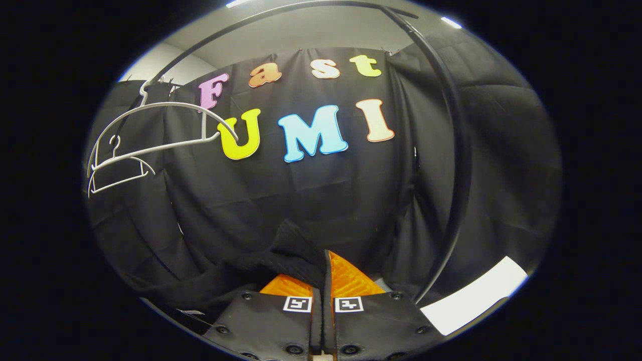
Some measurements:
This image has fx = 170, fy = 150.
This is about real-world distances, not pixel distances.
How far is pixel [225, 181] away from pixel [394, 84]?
127.5cm
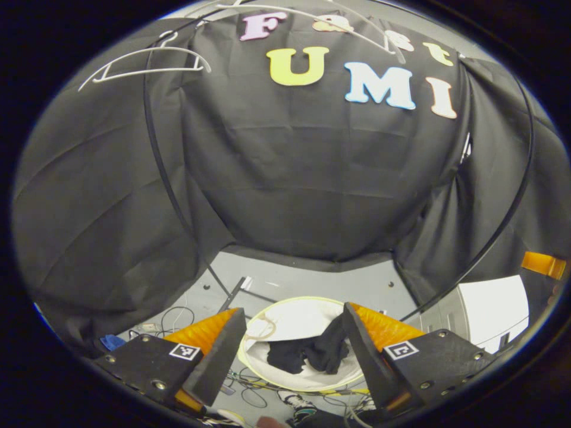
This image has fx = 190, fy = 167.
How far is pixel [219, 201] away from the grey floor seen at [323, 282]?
94.6cm
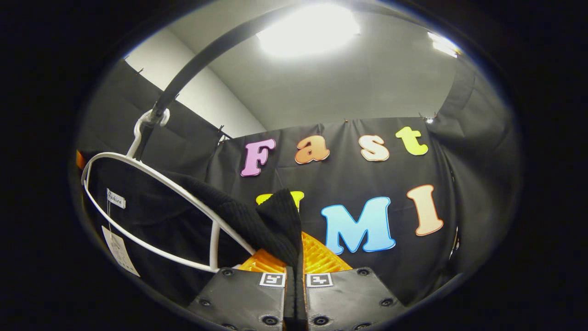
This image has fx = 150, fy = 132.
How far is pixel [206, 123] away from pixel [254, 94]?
140.2cm
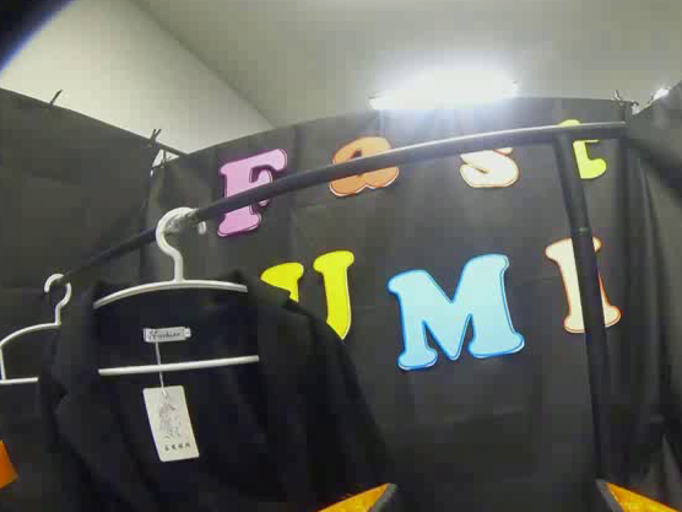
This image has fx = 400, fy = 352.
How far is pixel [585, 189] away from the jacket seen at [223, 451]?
117.6cm
